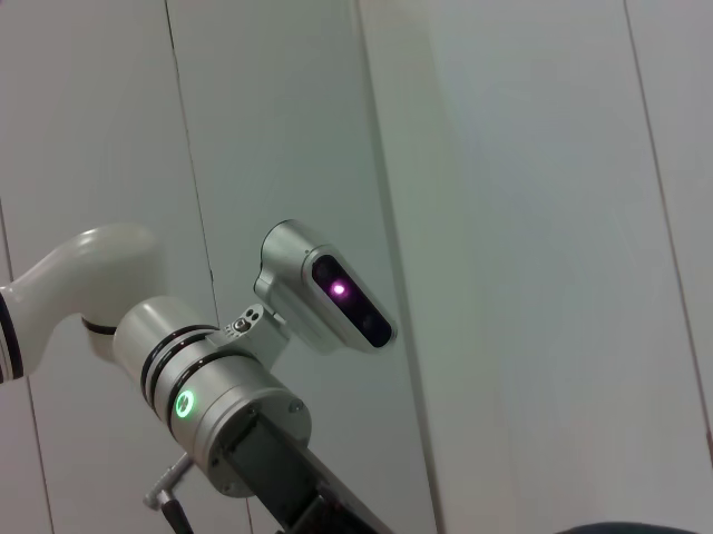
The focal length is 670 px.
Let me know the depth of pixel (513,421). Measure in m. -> 0.928 m
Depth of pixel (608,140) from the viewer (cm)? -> 62.9 cm
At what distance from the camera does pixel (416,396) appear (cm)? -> 141.1 cm
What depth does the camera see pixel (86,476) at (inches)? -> 54.0 in
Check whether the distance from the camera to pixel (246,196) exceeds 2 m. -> no
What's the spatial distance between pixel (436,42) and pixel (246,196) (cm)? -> 58.7 cm
